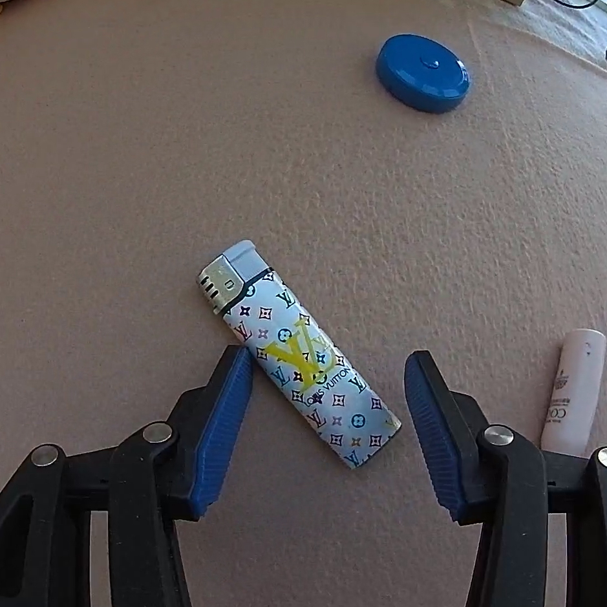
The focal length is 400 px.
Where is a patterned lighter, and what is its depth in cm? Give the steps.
Position in the image: (287, 343)
Edge pixels: (270, 376), (324, 332)
Span in pixels = sqrt((324 - 270)**2 + (376 - 332)**2) = 70 px
Real span ~ 2.2 cm
Distance from the camera = focal length * real span / span in pixels = 400 * 2.2 / 70 = 12.6 cm
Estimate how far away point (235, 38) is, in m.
0.18
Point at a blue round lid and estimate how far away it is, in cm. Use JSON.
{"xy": [417, 69], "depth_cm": 18.0}
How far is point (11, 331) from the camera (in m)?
0.11
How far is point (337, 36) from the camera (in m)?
0.20
